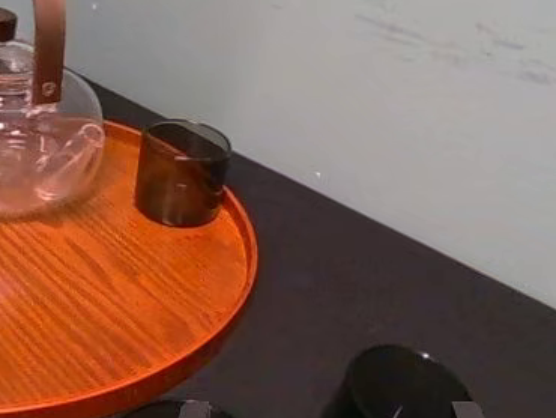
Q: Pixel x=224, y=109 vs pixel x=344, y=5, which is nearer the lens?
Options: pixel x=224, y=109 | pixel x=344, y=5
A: pixel x=344, y=5
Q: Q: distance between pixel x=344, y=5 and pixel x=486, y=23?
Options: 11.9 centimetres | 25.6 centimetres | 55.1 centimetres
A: 11.9 centimetres
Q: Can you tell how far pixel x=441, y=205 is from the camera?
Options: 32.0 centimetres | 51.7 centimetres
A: 51.7 centimetres
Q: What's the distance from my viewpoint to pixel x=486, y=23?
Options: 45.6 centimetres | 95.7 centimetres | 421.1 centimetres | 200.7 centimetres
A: 45.6 centimetres
